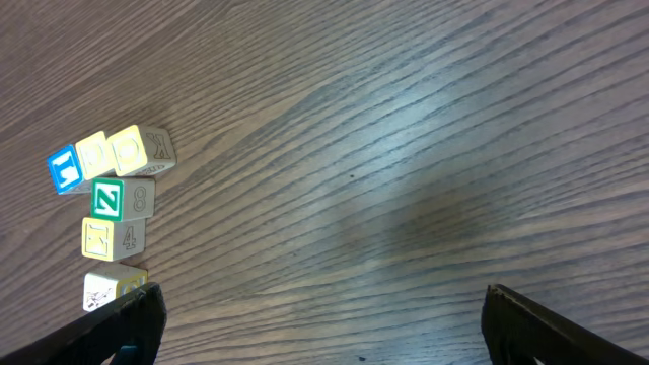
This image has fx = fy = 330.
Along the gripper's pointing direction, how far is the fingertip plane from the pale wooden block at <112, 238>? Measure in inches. 5.0 in.
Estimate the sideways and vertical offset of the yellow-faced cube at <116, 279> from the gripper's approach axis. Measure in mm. Left 153 mm, then down 95 mm.
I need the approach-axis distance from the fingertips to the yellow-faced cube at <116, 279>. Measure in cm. 11.6 cm.
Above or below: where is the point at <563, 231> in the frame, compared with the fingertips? Above.
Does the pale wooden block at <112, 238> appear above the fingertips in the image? Yes.
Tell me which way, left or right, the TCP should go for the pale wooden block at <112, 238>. Left.
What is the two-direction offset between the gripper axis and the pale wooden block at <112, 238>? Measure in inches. Left 6.0 in, then down 2.6 in.
